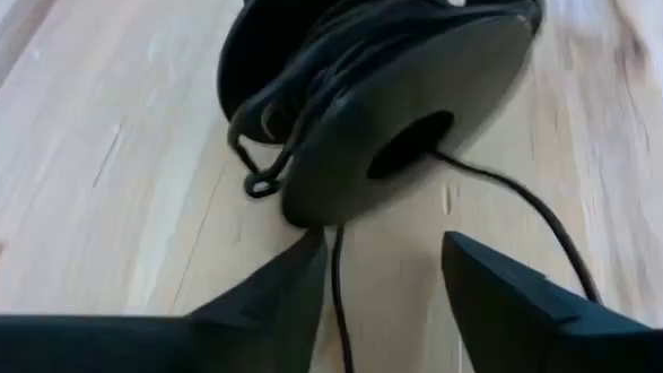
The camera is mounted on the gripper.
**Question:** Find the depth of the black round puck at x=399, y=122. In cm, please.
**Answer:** 8.1

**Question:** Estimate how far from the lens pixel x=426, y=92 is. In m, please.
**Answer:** 0.077

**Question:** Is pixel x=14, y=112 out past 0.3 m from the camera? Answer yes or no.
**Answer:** No.

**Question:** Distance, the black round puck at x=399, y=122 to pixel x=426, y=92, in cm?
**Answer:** 0.9

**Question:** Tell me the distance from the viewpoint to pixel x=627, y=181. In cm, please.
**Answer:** 13.1

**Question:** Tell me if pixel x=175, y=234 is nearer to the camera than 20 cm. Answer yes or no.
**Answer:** Yes.

